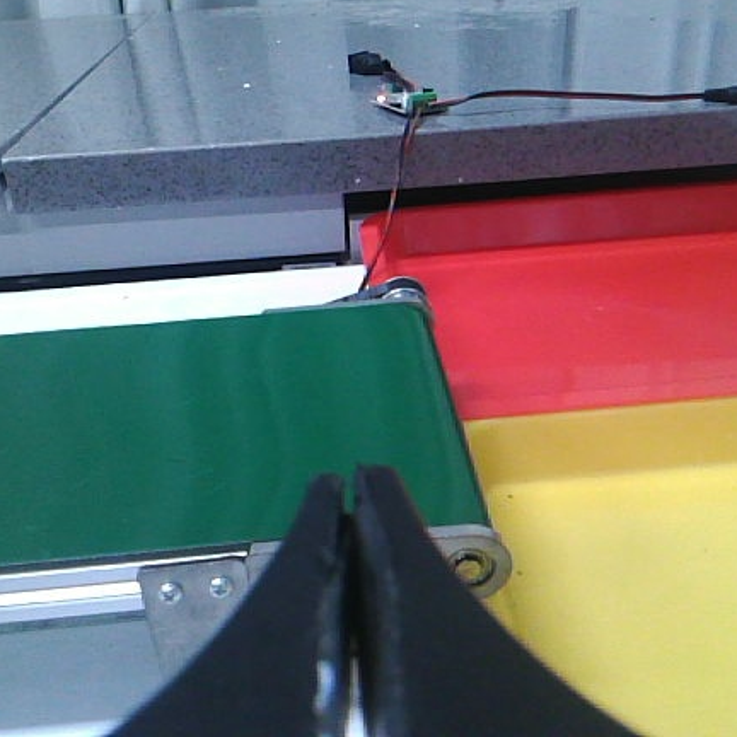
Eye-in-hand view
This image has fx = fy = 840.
From the fingertips, the distance to the yellow tray located at (691, 550) comes to 27 cm.
